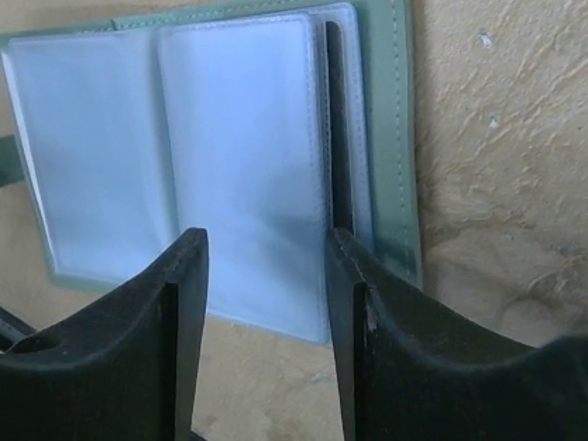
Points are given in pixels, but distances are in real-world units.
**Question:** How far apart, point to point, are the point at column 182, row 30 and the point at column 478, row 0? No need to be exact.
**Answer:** 8 cm.

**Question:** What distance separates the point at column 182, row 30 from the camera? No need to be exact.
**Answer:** 16 cm.

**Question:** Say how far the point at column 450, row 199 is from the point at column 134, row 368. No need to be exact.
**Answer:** 10 cm.

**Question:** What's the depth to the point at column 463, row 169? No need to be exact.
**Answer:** 14 cm.

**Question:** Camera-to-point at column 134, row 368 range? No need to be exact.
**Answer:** 7 cm.

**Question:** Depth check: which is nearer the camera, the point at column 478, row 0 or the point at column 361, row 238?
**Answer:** The point at column 478, row 0.

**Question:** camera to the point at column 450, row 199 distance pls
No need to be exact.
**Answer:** 15 cm.

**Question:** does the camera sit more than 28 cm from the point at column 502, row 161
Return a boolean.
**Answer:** False

